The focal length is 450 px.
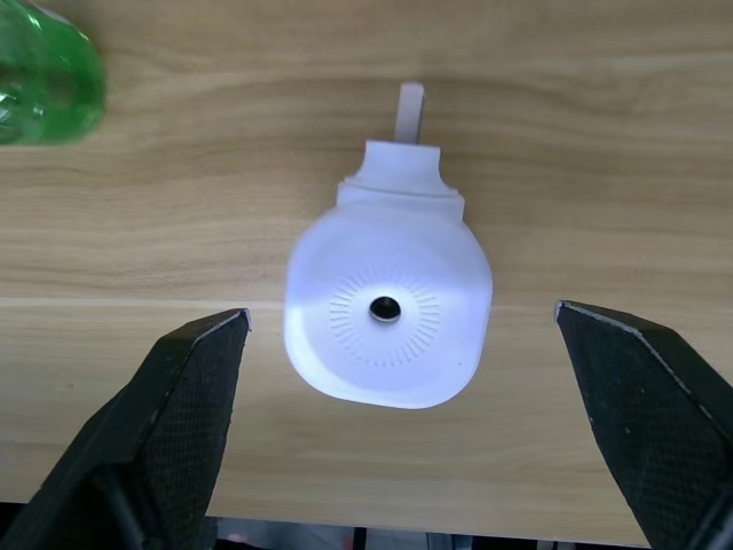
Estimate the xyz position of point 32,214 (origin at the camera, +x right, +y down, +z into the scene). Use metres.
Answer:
(-0.135, -0.022, 0.174)

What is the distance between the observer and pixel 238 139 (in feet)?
0.511

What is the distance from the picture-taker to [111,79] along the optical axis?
152 mm

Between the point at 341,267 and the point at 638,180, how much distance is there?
10.9 cm

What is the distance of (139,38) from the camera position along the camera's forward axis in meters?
0.148

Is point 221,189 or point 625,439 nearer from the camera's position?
point 625,439

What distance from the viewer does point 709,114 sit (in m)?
0.140

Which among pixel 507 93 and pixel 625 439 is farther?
pixel 507 93

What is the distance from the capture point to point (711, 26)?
0.132m

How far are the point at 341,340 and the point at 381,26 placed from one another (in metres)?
0.099

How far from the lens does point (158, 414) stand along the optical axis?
0.060m

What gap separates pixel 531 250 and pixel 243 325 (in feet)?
0.350

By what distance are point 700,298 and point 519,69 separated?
10.5 centimetres

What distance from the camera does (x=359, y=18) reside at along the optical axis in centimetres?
13.9

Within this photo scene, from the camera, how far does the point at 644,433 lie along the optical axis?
7.1 cm

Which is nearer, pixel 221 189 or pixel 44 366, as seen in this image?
pixel 221 189

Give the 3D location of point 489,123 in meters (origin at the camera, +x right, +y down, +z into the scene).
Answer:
(0.039, -0.048, 0.145)

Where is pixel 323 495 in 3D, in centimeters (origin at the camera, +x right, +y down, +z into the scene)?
(-2.4, 11.3, 22.2)

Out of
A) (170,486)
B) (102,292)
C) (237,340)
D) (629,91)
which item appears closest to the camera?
(170,486)

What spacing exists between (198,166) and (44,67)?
5.2cm

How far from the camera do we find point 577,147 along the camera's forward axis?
0.146m

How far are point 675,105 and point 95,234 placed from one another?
21.2cm

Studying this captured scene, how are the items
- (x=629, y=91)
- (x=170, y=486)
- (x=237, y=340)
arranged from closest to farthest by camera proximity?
(x=170, y=486)
(x=237, y=340)
(x=629, y=91)
